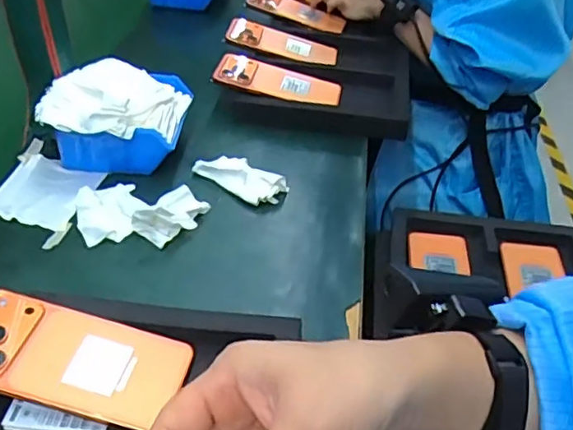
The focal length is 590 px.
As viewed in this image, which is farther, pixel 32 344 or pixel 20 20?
pixel 20 20

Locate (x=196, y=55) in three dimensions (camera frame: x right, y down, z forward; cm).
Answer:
(-16.9, -29.9, 109.6)

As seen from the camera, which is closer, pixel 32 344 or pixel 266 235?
pixel 32 344

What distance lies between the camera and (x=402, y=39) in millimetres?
864

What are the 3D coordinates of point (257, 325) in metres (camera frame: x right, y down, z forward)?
(-0.022, 0.086, 0.464)

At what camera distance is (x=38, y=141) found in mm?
665

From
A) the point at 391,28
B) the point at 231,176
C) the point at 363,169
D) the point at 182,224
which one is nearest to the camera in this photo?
the point at 182,224

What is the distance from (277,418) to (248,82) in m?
0.561

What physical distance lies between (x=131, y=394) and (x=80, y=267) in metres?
0.164

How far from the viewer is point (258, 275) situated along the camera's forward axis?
54.3 cm

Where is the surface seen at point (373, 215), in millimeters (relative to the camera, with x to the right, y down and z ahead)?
(144, 1, 966)

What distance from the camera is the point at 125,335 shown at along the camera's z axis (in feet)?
1.483

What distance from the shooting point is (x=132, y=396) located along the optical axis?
418 mm

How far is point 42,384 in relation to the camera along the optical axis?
1.346 ft

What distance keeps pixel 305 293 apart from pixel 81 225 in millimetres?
229

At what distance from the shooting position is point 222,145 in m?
0.712

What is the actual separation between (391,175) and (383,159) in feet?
0.095

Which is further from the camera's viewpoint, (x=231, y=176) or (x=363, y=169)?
(x=363, y=169)

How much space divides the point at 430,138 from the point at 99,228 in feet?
1.935

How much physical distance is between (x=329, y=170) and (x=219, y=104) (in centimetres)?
16.6

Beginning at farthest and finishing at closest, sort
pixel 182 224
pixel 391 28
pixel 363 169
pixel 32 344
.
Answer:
pixel 391 28
pixel 363 169
pixel 182 224
pixel 32 344

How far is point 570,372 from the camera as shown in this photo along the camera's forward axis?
0.311 meters

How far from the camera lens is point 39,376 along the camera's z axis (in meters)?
0.413
